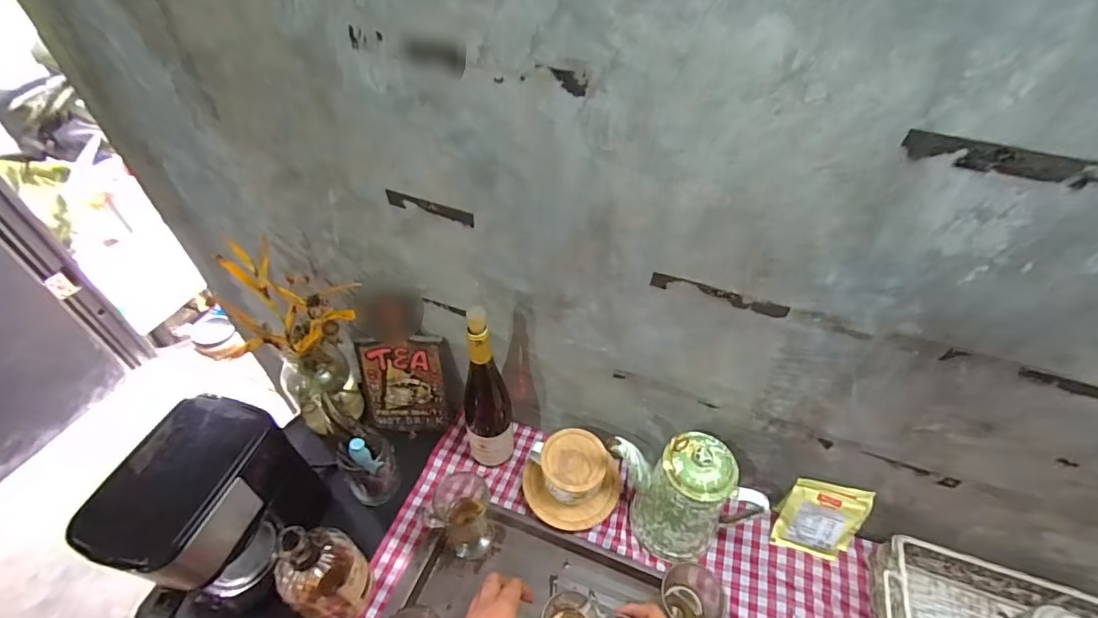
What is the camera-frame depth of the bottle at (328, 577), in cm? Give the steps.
Edges: (273, 573), (371, 573)
Actual size parallel to the image plane ~ 12.5 cm
Apparent size = 371 - 273 = 98 px
Focal length ~ 490 px
Depth = focal length * actual size / apparent size = 490 * 12.5 / 98 = 62.5 cm
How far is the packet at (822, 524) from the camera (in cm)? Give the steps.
Edges: (779, 505), (859, 528)
Actual size parallel to the image plane ~ 12.0 cm
Apparent size = sqrt((859 - 779)**2 + (528 - 505)**2) = 83 px
Depth = focal length * actual size / apparent size = 490 * 12.0 / 83 = 70.8 cm
